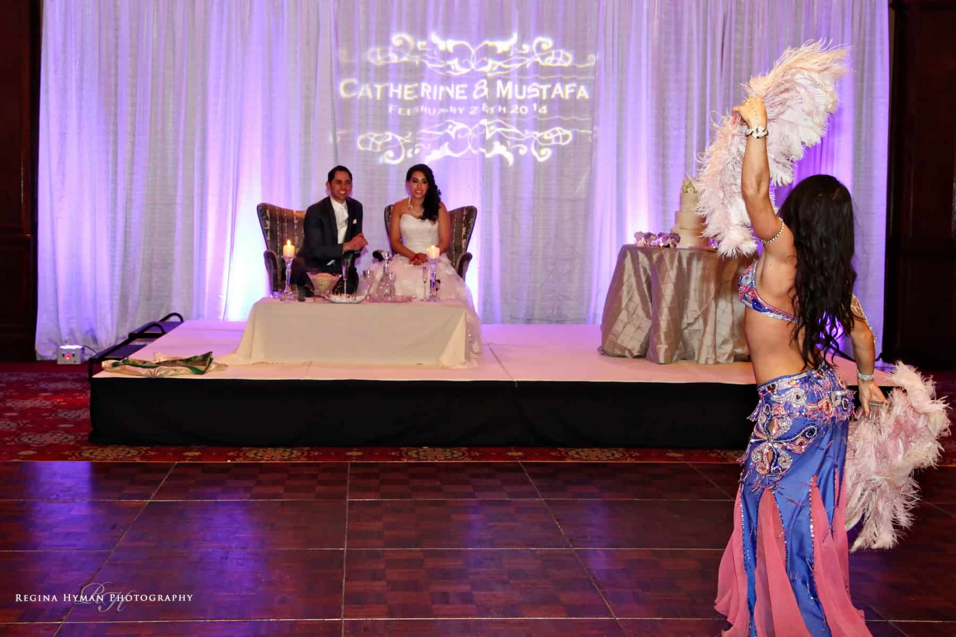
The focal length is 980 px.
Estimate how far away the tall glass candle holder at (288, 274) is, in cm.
545.3
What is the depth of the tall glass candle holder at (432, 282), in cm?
557.0
